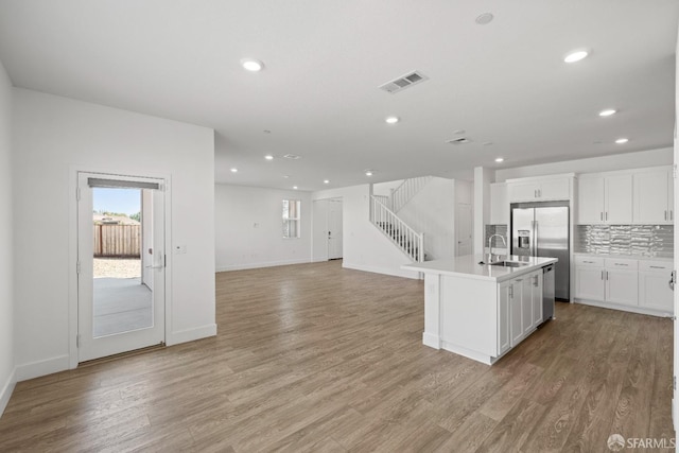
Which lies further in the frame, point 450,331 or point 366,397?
point 450,331

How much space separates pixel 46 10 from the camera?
6.04 feet

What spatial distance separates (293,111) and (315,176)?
4.65 meters

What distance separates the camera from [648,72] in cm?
261

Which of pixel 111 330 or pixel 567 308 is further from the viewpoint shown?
pixel 567 308

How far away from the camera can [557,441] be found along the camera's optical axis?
6.75 feet

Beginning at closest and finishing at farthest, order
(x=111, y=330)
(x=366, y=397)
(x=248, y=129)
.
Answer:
(x=366, y=397), (x=111, y=330), (x=248, y=129)

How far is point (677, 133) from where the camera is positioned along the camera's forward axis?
2.07 m

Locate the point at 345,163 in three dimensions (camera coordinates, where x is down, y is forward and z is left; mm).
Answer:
(-1307, 6441, -122)

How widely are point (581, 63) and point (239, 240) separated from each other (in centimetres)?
926

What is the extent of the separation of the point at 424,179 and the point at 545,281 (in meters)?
5.82

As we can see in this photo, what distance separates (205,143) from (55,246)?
1893 millimetres

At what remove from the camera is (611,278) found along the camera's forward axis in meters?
5.17

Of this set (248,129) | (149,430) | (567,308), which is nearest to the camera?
(149,430)

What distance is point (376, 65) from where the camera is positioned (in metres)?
2.47

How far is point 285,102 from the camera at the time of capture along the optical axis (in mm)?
3201

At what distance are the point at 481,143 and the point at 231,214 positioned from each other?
7595 mm

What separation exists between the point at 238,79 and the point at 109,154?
1790mm

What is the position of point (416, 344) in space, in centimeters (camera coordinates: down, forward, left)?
(142, 372, -93)

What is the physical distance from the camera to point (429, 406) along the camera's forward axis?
245cm

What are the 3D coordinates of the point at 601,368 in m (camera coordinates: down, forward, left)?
(1.41, 3.07, -2.60)

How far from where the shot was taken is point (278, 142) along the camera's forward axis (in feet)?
15.6

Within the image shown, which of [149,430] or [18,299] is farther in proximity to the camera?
[18,299]
